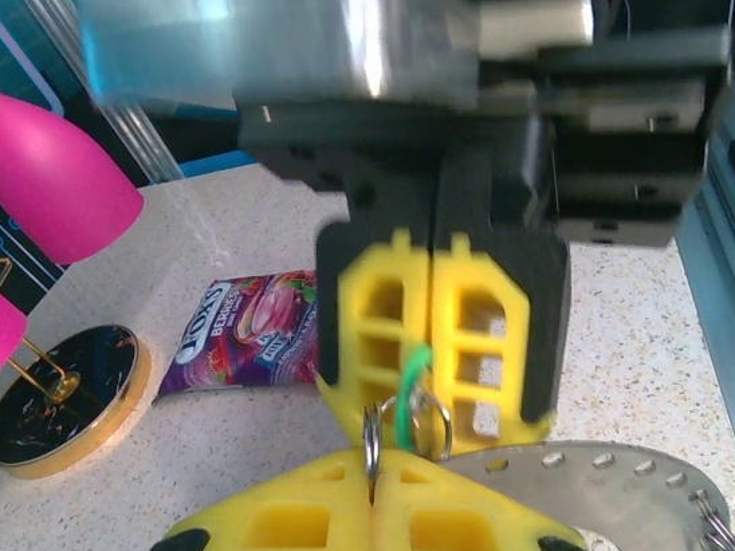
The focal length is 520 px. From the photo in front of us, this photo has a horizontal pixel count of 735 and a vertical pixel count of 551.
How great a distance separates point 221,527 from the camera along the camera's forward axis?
0.212 ft

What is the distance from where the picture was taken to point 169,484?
0.377 metres

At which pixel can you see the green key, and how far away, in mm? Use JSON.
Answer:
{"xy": [408, 398], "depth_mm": 108}

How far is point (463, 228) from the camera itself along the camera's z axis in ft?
0.336

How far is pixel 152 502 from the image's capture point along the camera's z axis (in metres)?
0.371

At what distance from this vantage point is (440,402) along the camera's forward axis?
0.109 meters

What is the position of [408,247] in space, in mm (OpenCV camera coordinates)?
(8, -6, 108)

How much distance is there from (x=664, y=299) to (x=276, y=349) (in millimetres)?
281

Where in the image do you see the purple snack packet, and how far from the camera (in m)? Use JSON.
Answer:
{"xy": [239, 331], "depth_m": 0.428}

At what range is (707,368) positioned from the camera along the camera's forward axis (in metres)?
0.307

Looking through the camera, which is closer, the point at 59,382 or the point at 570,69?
the point at 570,69

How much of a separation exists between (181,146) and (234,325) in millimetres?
509

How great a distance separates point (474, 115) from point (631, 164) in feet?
0.125

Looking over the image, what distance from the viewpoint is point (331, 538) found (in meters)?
0.063

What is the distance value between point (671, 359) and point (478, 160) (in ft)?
0.931

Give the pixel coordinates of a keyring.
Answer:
(445, 431)

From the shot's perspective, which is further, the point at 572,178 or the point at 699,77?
the point at 572,178

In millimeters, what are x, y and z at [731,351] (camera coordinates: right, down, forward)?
(223, 47, 317)

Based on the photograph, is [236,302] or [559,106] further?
[236,302]

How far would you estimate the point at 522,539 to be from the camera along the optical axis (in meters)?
0.062
